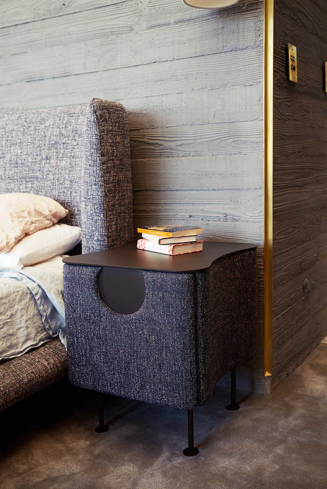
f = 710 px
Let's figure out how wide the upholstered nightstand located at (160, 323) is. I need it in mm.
491
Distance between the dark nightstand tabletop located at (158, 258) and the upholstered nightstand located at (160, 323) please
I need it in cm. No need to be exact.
19
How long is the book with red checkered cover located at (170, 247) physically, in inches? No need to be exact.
7
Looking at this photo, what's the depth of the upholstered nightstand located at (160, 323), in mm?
1798
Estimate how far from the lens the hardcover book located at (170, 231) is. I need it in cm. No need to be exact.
196
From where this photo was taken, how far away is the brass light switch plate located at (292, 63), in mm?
2198
